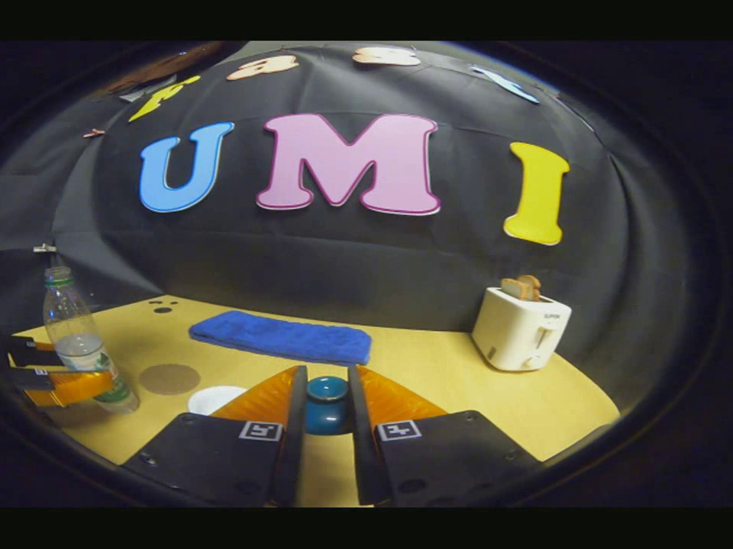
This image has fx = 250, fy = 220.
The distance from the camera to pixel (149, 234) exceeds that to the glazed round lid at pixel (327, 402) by 40.6 centimetres.
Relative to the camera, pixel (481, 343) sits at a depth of 48.2 centimetres.
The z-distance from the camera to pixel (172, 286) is 57.7 centimetres.
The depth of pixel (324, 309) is 58.4 centimetres.
